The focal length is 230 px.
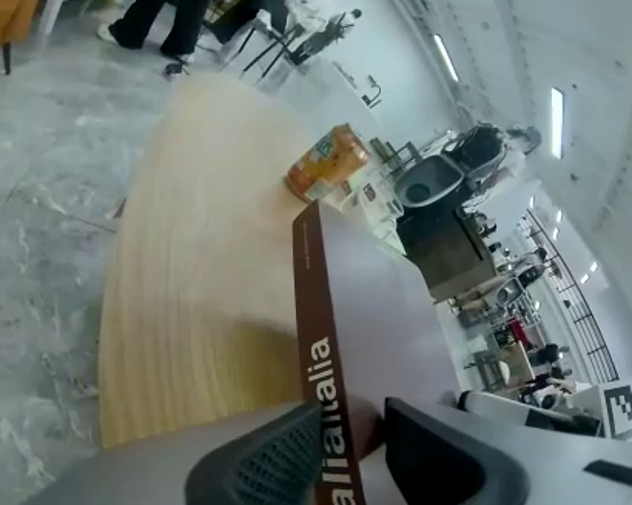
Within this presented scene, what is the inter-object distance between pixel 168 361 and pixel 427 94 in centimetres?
719.3

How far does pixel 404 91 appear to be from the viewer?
16.691 feet

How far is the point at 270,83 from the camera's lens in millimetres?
2407

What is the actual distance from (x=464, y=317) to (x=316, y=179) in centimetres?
405.7

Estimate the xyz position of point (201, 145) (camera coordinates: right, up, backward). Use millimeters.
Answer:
(-128, 120, -245)

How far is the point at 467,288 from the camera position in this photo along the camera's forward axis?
1731 mm

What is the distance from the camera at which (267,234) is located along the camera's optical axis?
0.247 metres

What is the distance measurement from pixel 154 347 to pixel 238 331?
0.191 ft

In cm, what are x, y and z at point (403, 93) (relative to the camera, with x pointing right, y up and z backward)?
(202.3, 408.6, -512.2)

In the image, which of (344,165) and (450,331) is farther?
(450,331)

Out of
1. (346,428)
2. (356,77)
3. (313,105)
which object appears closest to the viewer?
(346,428)

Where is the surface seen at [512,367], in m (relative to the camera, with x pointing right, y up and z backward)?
(2.491, -1.422, -2.103)

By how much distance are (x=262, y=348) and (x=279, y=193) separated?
20.6 centimetres

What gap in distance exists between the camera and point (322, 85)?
251.9 cm

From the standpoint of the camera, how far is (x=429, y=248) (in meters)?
1.717

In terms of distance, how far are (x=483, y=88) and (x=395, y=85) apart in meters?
2.068

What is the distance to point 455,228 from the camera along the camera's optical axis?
5.302 ft

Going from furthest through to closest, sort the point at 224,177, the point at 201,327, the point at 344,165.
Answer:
the point at 344,165 > the point at 224,177 > the point at 201,327

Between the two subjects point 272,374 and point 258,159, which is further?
point 258,159

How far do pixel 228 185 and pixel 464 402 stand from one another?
305 millimetres

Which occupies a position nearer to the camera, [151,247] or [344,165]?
[151,247]

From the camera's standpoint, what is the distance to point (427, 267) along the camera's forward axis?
1.680m

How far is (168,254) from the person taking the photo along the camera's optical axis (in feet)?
0.516
